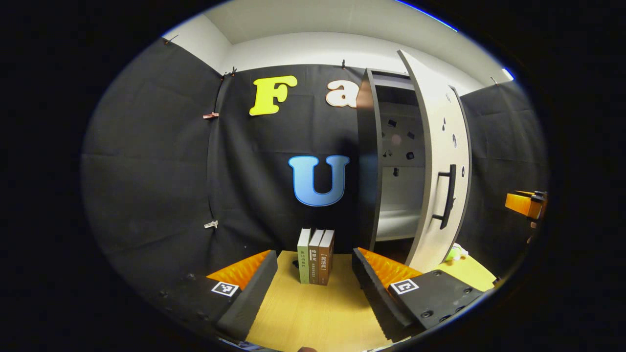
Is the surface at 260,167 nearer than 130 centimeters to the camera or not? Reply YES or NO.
YES.
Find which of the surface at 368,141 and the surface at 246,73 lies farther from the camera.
surface at 246,73
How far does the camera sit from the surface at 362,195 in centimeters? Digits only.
65.2
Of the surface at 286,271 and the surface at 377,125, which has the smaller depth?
surface at 377,125
